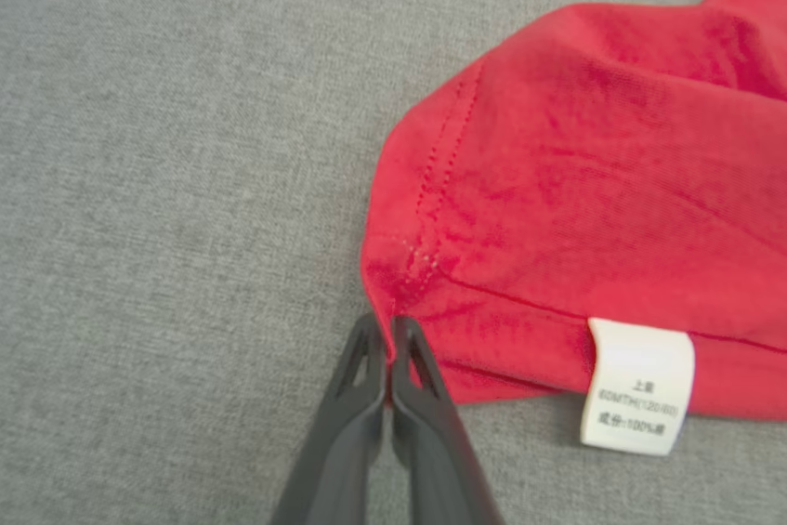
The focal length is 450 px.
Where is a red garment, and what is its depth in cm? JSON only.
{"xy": [676, 173], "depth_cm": 10.6}
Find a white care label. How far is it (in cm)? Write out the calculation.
Location: (639, 388)
Edge pixels: (626, 450), (644, 326)
Apparent span = sqrt((644 - 626)^2 + (450 - 326)^2) = 125 px
True span ≈ 2.9 cm
Depth = focal length * true span / apparent span = 450 * 2.9 / 125 = 10.4 cm
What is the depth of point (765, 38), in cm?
11.8
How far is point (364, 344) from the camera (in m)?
0.09
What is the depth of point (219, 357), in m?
0.11
